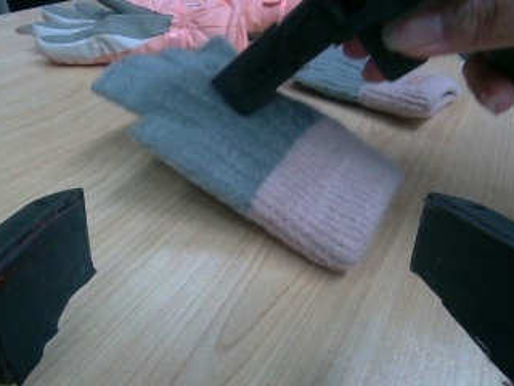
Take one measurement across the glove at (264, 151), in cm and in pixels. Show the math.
Actual size ≈ 15.1 cm
Endpoints: (131, 56), (373, 229)
Size in the image = √((373 − 131)² + (229 − 56)²) = 297 px
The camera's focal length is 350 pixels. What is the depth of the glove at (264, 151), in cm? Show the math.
Distance from the camera = focal length × actual size ÷ size in the image = 350 × 15.1 ÷ 297 = 17.8 cm
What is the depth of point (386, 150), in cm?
23.1
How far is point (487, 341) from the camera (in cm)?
6.7
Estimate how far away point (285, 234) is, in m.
0.159
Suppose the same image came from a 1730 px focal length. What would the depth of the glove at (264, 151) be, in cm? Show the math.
Distance from the camera = focal length × actual size ÷ size in the image = 1730 × 15.1 ÷ 297 = 88.0 cm
